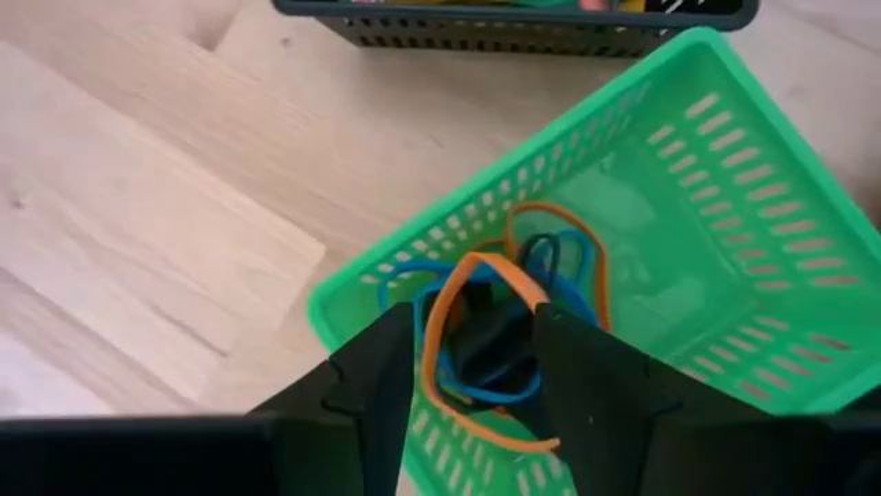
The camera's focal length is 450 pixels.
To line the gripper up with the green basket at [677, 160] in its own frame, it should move 8.3 centimeters right and 2.6 centimeters up.
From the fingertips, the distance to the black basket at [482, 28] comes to 10.9 centimeters.
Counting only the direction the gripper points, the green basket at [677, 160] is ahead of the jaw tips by 7.9 centimeters.
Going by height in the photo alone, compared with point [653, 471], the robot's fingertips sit higher.
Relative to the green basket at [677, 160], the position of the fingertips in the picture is lower.
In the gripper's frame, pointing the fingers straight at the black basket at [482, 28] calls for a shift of 0.5 centimeters right and 7.2 centimeters up.
